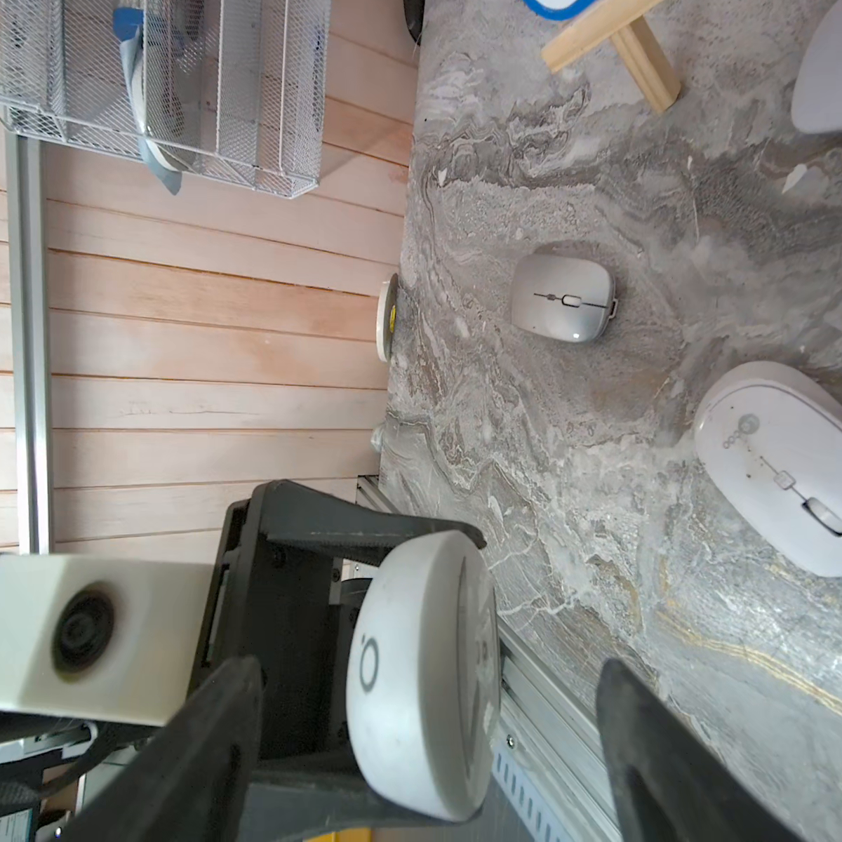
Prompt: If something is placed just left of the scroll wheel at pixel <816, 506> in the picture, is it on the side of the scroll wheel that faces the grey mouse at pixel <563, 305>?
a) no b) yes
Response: b) yes

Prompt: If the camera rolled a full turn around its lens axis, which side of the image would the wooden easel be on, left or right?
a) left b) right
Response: b) right

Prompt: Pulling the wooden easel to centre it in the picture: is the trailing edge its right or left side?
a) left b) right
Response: b) right

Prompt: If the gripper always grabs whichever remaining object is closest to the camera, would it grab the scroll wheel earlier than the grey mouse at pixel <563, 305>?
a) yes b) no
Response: a) yes

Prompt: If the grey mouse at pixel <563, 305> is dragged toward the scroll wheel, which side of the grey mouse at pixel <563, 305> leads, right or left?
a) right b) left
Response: a) right

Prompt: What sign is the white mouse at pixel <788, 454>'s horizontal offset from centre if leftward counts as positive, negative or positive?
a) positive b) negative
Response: b) negative

